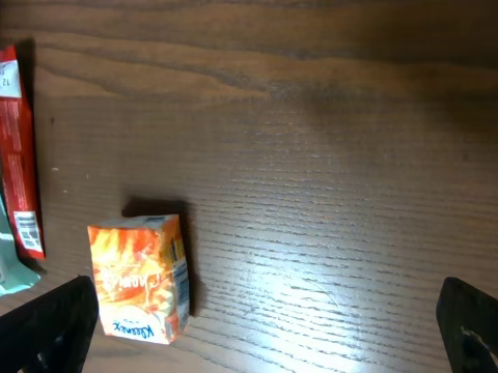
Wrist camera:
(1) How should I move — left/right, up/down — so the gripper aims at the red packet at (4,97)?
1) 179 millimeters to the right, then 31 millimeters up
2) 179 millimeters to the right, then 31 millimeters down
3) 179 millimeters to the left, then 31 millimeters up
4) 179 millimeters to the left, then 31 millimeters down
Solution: 3
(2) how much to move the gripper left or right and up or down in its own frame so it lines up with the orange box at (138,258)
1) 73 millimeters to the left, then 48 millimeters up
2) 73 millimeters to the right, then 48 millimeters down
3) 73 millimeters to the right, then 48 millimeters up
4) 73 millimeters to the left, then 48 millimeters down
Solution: 4
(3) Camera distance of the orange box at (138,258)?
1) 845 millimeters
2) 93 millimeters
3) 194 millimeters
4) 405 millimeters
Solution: 3
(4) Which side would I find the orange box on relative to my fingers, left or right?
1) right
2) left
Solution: 2
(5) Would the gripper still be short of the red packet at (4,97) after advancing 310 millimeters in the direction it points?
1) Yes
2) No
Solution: 2
